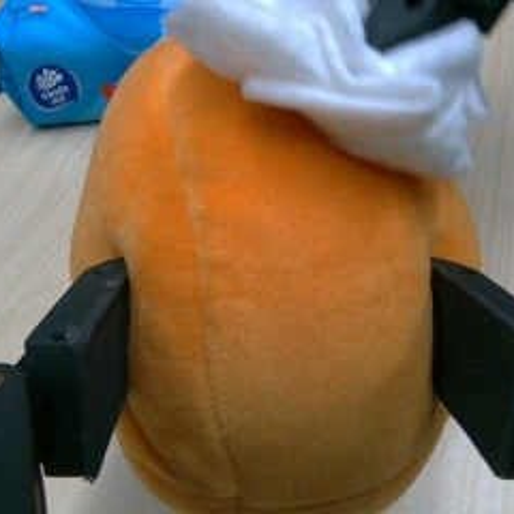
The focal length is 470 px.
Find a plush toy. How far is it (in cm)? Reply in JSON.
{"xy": [277, 236], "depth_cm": 7.3}
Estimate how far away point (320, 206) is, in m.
0.07
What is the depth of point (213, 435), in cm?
7.4
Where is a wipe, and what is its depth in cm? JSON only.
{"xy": [395, 101], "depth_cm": 7.1}
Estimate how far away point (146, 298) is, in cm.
7.8
